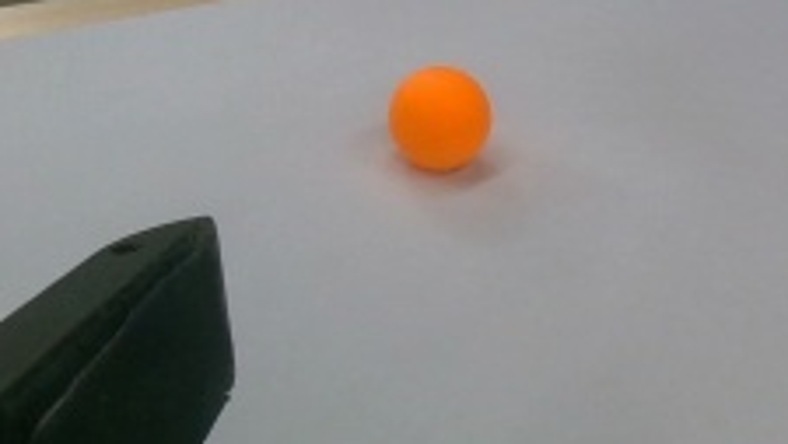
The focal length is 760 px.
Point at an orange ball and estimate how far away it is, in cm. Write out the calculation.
Position in the image: (439, 103)
Endpoints: (403, 83), (475, 154)
Apparent size = √((475 − 403)² + (154 − 83)²) = 101 px
Actual size ≈ 3.8 cm
Depth = focal length × actual size ÷ apparent size = 760 × 3.8 ÷ 101 = 28.6 cm
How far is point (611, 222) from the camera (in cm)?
28.0
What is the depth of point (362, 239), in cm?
25.5
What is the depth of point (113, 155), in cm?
28.0
